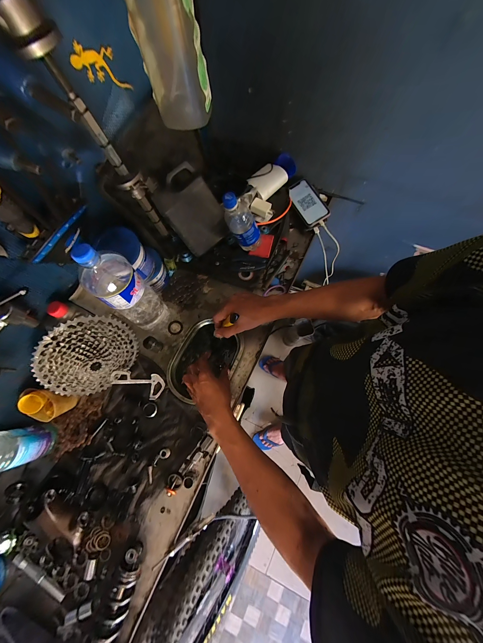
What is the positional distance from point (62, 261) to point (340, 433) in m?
0.56

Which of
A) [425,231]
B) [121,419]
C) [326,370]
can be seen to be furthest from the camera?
[425,231]

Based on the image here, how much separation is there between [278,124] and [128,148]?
1.404ft

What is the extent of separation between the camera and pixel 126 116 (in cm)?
45.0

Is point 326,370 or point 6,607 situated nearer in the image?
point 326,370

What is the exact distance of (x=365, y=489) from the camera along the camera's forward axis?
227 mm

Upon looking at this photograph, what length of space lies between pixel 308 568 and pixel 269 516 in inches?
2.71

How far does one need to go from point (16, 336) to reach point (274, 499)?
0.53 m

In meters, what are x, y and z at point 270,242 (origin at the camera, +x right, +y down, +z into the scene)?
(0.080, -0.218, 0.623)

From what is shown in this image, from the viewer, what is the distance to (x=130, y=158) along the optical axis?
481mm

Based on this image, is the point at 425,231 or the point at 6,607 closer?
the point at 6,607

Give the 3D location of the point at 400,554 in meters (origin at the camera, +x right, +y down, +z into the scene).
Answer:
(0.129, 0.190, 0.186)

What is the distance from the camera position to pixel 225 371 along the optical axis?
0.54 m

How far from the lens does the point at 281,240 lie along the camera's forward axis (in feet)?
2.23

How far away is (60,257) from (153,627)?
0.96m

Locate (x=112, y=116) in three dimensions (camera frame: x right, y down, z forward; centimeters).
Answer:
(-24.7, -39.4, 43.7)

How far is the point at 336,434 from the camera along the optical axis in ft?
1.08

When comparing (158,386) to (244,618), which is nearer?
(158,386)

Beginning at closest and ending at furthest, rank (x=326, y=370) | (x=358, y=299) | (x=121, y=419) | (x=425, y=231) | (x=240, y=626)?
(x=326, y=370) → (x=358, y=299) → (x=121, y=419) → (x=425, y=231) → (x=240, y=626)

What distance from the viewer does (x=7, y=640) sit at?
0.41m

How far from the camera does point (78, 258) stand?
342mm

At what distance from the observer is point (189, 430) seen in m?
0.53

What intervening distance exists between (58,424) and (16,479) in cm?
15.8
